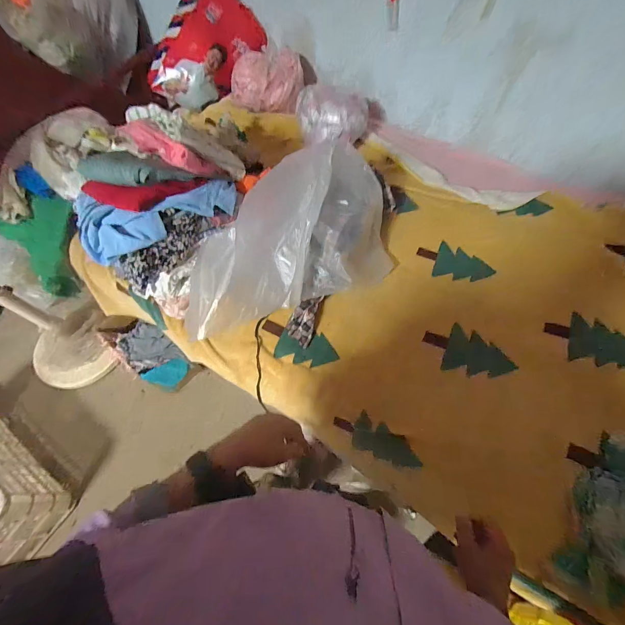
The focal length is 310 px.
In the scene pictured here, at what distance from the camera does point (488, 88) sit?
0.951 meters

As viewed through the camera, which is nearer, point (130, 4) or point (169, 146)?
point (169, 146)

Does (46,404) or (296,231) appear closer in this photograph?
(296,231)

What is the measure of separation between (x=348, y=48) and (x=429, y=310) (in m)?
0.960

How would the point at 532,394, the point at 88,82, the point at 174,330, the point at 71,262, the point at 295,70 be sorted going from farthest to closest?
the point at 88,82 > the point at 295,70 > the point at 71,262 > the point at 174,330 > the point at 532,394

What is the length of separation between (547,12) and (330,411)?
1118 mm

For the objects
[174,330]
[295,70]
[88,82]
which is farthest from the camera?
[88,82]

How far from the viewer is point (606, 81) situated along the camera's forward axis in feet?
2.569

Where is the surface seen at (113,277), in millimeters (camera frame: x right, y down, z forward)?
(-580, -100, 919)

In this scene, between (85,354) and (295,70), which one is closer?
(295,70)

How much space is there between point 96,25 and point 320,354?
164.2 centimetres

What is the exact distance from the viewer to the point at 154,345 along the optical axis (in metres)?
1.204

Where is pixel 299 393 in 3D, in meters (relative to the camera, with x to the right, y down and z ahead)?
(-0.032, 0.201, 0.777)

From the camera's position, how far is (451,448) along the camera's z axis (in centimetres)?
72.3

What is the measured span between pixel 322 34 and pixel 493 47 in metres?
0.578

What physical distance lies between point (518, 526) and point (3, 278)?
1.933m

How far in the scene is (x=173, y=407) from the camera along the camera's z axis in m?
1.379

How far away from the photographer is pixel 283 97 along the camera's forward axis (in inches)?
45.16

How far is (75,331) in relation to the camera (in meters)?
1.517

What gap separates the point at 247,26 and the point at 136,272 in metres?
1.066

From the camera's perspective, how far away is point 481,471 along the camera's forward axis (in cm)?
68.6

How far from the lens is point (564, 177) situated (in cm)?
96.9

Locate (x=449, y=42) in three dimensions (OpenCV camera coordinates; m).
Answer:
(0.412, -0.807, 0.935)
